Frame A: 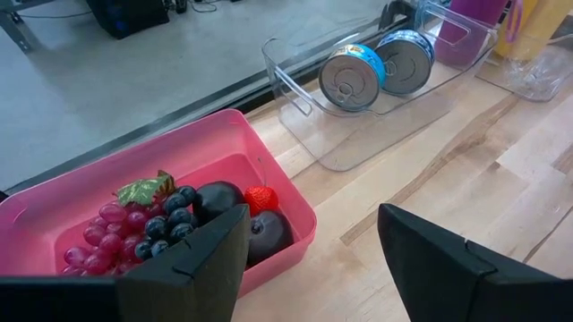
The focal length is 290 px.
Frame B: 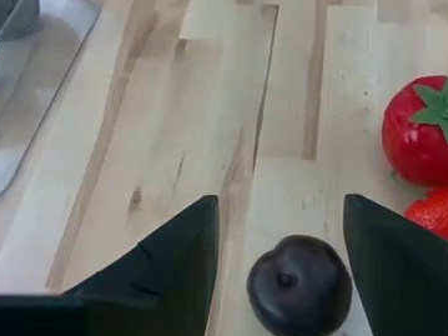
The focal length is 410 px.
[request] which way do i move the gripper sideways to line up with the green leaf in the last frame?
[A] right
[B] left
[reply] [A]
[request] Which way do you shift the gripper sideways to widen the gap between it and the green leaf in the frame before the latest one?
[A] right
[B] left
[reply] [A]
